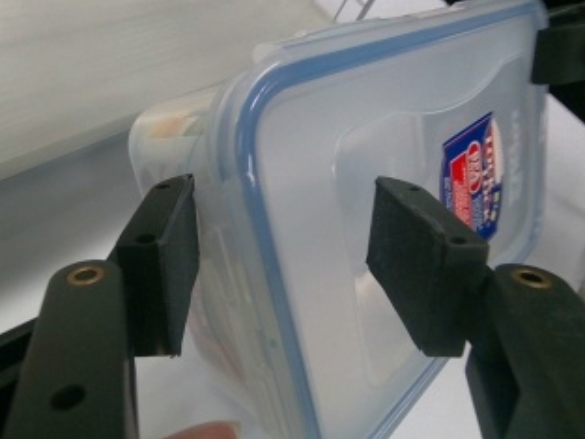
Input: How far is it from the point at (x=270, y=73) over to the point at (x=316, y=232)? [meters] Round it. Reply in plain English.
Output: Between the point at (x=270, y=73) and the point at (x=316, y=232), the distance is 0.04 meters.
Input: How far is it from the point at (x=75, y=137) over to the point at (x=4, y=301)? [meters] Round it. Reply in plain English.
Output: Between the point at (x=75, y=137) and the point at (x=4, y=301), the distance is 0.08 meters.
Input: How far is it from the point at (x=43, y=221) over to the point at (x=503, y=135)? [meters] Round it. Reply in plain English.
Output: Between the point at (x=43, y=221) and the point at (x=503, y=135), the distance is 0.21 meters.
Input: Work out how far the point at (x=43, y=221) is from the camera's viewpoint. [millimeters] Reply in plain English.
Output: The distance between the lens and the point at (x=43, y=221) is 169 millimeters.
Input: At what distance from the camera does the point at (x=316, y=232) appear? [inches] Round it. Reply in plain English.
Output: The estimated depth of the point at (x=316, y=232) from the camera is 4 inches.
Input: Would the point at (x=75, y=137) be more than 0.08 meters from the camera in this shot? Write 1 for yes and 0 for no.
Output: 1
